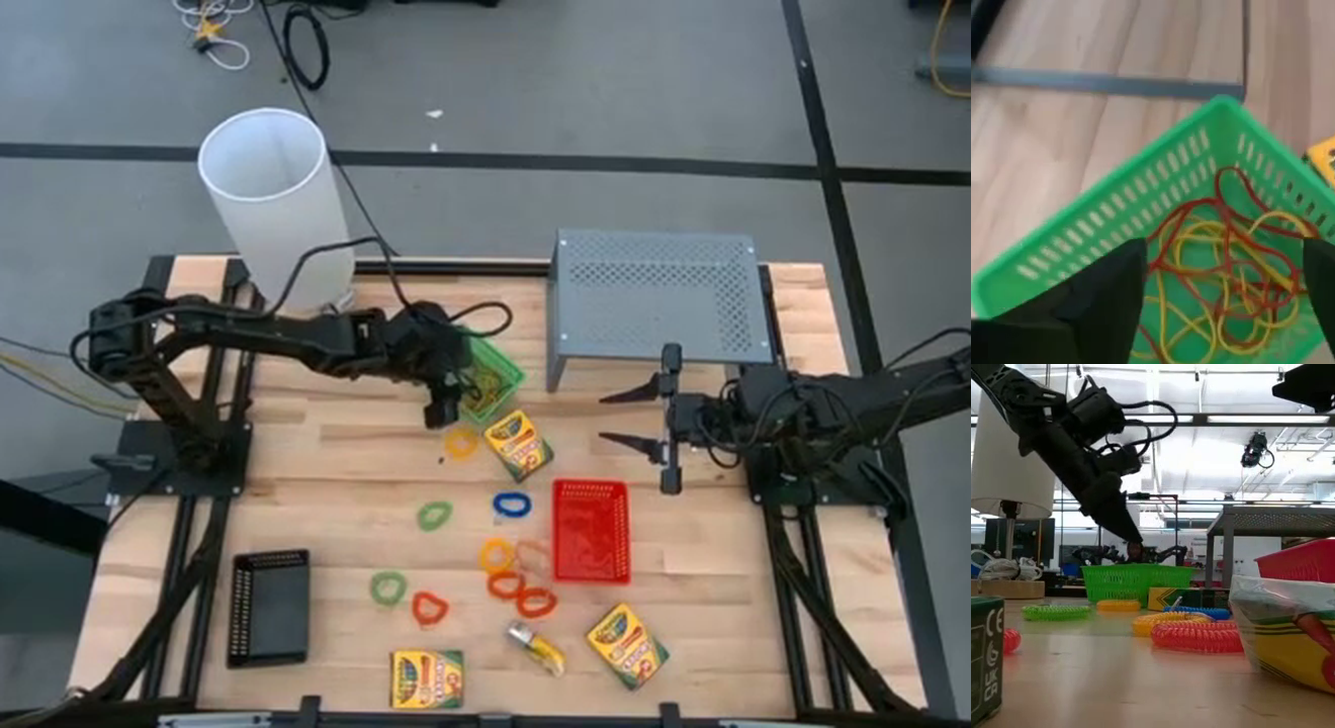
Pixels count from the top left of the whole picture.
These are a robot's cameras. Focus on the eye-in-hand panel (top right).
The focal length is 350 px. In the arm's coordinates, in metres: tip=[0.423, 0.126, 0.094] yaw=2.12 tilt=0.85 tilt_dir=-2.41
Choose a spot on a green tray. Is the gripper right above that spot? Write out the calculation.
Green tray: at (1118, 203)
Spot straight below the gripper: (1247, 304)
Offset right in the picture ≈ -0.058 m
Offset up in the picture ≈ 0.044 m
Picture right, in the arm's axes = (cos(yaw), sin(yaw)) = (cos(2.12), sin(2.12)) = (-0.522, 0.853)
Picture up, in the arm's axes = (-sin(yaw), cos(yaw)) = (-0.853, -0.522)
Move = offset right × picture right + offset up × picture up = -0.058 × (-0.522, 0.853) + 0.044 × (-0.853, -0.522) = (-0.007, -0.072) m
New position = tip + move = (0.423, 0.126) + (-0.007, -0.072) = (0.416, 0.054) m
Length of the move = √((-0.007)² + (-0.072)²) = 0.072 m
Lined up (within 0.02 m)? 0.072 ≥ 0.02, so no
